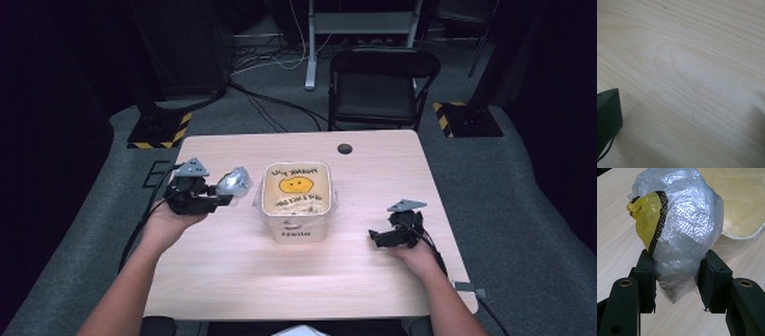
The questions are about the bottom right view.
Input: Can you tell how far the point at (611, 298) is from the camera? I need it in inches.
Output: Maybe 2.3 inches.
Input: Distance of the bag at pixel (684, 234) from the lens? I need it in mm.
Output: Approximately 84 millimetres.
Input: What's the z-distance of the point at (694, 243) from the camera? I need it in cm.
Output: 8.6 centimetres from the camera.
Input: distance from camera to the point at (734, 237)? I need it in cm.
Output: Roughly 16.3 centimetres.
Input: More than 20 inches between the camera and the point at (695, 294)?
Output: No
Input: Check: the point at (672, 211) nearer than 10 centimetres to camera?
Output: Yes
